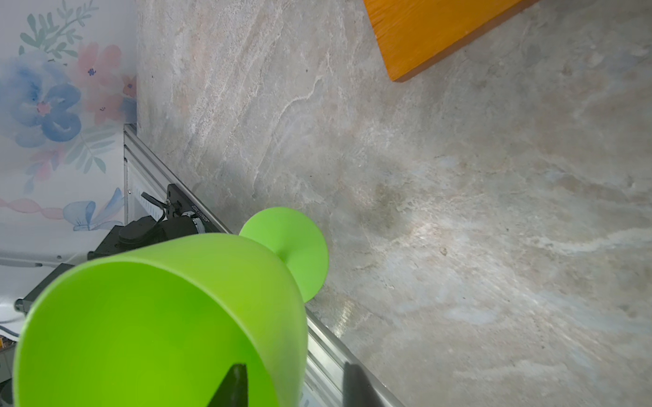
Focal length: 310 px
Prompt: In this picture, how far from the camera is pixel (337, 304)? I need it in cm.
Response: roughly 34 cm

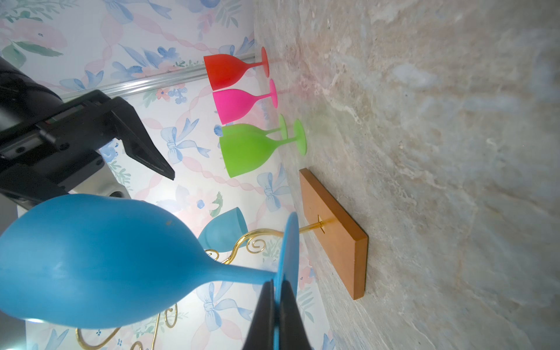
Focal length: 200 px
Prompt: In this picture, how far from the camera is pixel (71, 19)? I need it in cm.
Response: roughly 52 cm

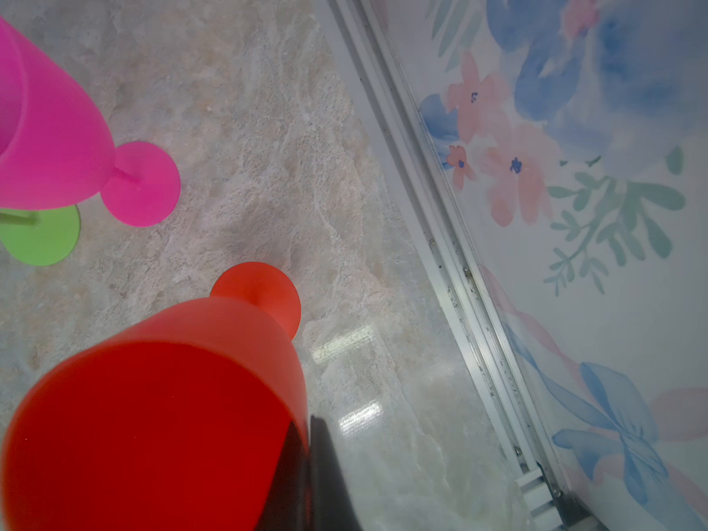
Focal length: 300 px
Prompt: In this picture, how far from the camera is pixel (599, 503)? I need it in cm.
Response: roughly 37 cm

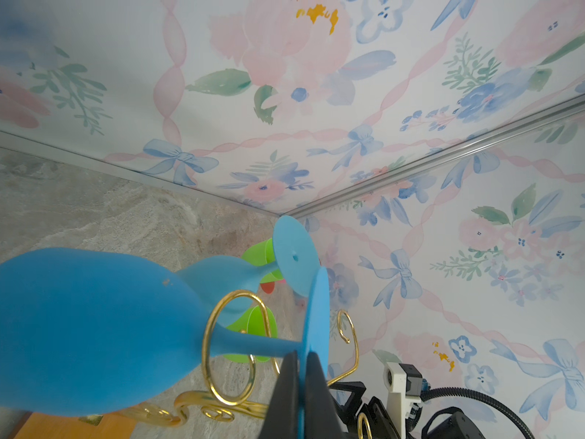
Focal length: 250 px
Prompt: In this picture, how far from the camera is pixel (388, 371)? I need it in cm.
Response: roughly 37 cm

